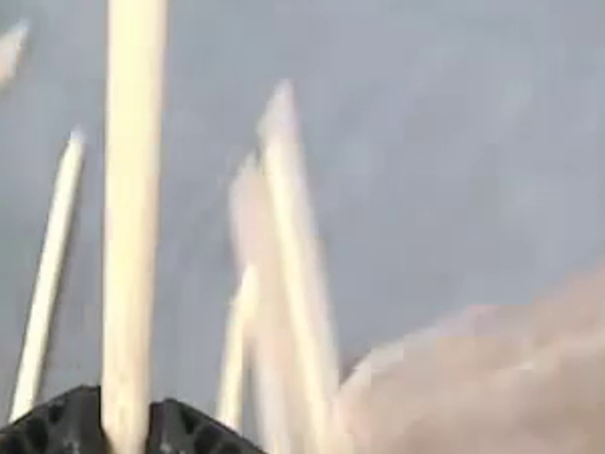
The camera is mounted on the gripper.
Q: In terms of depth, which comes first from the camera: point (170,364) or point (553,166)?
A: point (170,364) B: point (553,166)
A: A: point (170,364)
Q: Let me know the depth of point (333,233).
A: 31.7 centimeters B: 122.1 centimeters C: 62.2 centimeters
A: A: 31.7 centimeters
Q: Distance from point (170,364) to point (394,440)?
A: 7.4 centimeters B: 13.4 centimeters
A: A: 7.4 centimeters
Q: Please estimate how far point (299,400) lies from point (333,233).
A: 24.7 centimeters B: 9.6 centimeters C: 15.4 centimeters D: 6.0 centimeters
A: D: 6.0 centimeters
